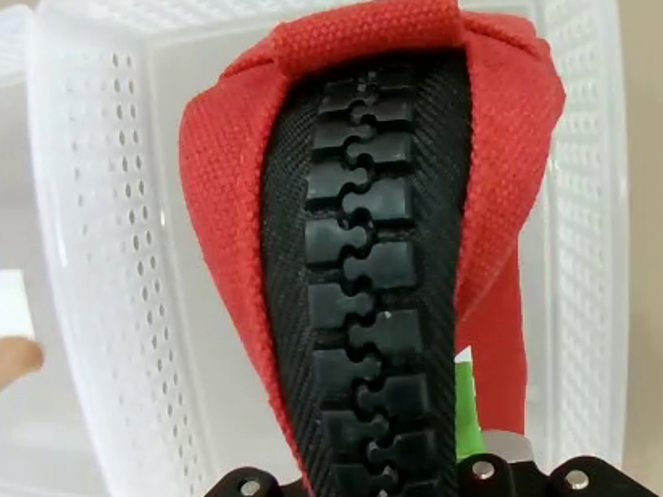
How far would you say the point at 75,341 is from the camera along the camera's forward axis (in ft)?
0.736

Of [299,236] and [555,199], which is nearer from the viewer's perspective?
[299,236]

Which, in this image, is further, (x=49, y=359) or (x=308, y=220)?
(x=49, y=359)

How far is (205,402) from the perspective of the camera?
0.303 metres

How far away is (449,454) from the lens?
0.232 ft

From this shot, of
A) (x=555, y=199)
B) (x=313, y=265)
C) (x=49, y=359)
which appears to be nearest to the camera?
(x=313, y=265)

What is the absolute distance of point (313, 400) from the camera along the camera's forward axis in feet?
0.233

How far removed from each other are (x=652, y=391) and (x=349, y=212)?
26.6 centimetres

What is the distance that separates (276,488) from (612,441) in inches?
6.11

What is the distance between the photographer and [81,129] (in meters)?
0.227

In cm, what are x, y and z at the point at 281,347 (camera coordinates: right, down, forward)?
(-0.6, 1.3, 7.3)

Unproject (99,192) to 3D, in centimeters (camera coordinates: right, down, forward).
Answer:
(-10.1, -2.3, 23.9)

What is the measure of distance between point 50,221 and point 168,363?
100 mm

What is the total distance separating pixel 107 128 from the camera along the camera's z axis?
24.3cm

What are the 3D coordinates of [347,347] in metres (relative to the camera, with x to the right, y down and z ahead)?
(0.002, 0.012, 0.068)

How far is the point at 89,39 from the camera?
225 mm

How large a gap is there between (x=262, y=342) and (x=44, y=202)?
17.7 cm

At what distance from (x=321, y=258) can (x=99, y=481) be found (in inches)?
13.07

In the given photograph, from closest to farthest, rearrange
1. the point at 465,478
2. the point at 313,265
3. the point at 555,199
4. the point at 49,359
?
the point at 313,265 < the point at 465,478 < the point at 555,199 < the point at 49,359

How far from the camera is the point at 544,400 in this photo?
0.270m

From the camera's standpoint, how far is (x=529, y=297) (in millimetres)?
262

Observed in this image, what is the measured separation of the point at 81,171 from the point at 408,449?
0.203 m

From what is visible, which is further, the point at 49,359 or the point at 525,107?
the point at 49,359
